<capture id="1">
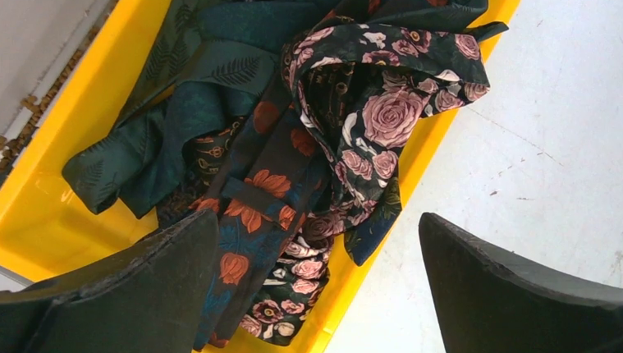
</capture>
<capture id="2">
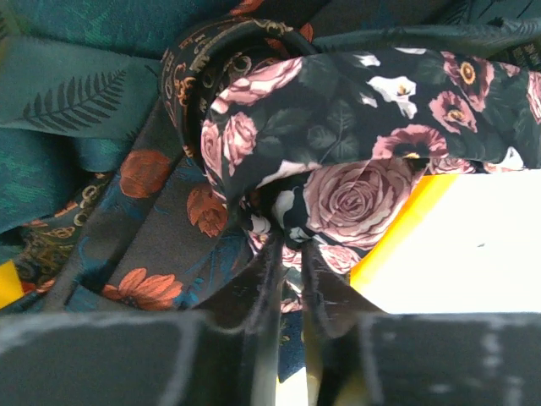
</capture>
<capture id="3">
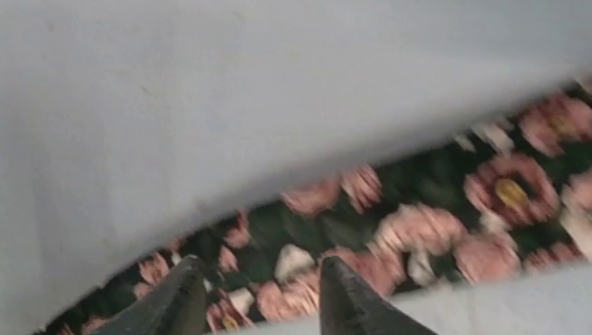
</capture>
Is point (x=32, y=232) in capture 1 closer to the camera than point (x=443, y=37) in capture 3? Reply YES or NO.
NO
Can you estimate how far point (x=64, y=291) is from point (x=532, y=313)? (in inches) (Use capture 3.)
about 9.0 in
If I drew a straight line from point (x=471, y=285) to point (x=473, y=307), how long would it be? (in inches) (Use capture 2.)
about 0.8 in
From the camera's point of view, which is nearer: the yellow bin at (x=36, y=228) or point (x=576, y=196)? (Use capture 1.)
the yellow bin at (x=36, y=228)
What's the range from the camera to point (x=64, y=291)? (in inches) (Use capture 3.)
about 11.9 in
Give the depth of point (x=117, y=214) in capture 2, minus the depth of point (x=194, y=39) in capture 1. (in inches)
-4.3 in
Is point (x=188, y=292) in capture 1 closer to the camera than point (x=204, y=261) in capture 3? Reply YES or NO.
YES
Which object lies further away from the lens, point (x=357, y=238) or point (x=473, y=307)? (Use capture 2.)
point (x=473, y=307)
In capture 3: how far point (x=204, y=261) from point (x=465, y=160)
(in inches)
about 4.5 in
